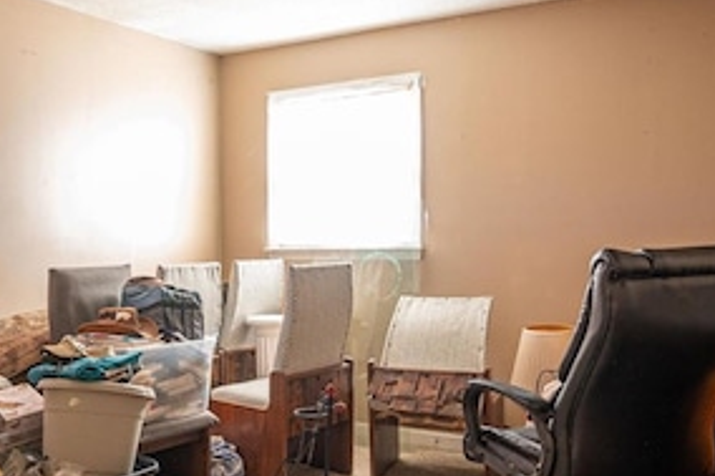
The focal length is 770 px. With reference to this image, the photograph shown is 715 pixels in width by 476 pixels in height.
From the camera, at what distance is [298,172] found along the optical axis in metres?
5.08

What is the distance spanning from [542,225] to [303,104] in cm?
171

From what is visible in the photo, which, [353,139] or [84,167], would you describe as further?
[353,139]

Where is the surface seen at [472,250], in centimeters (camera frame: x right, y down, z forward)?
(64, 7, 460)

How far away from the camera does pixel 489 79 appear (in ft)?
14.9

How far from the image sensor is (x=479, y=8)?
14.8 ft

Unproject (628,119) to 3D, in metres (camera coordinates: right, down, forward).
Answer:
(1.37, -0.62, 4.24)

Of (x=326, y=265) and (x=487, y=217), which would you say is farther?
(x=487, y=217)

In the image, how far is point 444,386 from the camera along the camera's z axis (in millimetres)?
3878

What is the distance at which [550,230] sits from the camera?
4.42 metres

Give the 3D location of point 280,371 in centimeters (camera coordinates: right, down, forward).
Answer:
(-36, 60, 344)

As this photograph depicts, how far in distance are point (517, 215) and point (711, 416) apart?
214cm

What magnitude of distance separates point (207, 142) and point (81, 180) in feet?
4.03

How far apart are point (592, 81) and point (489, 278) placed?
119 centimetres

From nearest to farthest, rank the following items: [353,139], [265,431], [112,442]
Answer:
1. [112,442]
2. [265,431]
3. [353,139]

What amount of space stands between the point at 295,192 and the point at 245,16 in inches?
48.2

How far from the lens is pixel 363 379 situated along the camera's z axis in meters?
4.78

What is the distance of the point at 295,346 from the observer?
3456 mm

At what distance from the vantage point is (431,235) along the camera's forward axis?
15.4 feet

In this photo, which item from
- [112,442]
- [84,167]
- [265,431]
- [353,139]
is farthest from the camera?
[353,139]

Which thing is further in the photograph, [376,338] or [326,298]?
[376,338]

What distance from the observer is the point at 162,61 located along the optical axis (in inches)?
189

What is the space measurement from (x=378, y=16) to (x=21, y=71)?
6.81ft
